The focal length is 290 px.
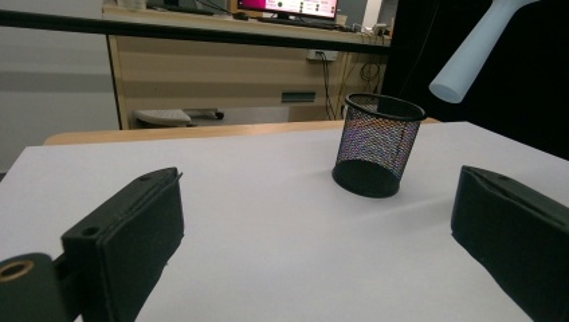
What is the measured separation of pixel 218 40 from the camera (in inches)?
40.79

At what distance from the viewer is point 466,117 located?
1120 mm

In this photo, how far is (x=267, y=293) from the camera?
20.5 cm

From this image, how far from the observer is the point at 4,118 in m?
1.10

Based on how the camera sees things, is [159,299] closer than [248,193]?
Yes

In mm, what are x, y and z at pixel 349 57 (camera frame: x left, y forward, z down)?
(-360, 1623, -581)

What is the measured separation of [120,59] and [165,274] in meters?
1.27

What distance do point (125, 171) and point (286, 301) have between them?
0.23 m

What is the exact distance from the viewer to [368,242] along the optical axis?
0.26 m

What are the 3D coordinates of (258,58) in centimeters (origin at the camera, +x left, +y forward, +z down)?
(13.2, 144.5, -51.0)

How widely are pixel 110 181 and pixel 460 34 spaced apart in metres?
1.30

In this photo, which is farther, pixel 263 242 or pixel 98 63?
pixel 98 63

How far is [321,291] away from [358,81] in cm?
166.8

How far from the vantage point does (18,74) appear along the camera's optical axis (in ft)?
3.50

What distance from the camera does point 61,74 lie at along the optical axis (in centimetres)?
112.1

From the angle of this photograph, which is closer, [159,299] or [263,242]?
[159,299]

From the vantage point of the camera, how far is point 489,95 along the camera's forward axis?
1.03 m
